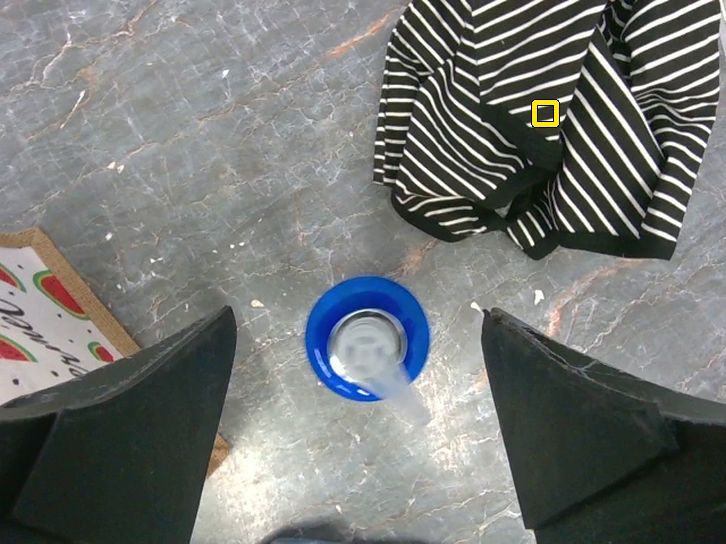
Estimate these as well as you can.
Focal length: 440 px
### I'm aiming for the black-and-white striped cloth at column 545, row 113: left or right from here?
In the photo, the black-and-white striped cloth at column 545, row 113 is found to the right of the gripper.

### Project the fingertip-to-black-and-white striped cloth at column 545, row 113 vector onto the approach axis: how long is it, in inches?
Along where the gripper points, the separation between its tips and the black-and-white striped cloth at column 545, row 113 is 5.3 in.

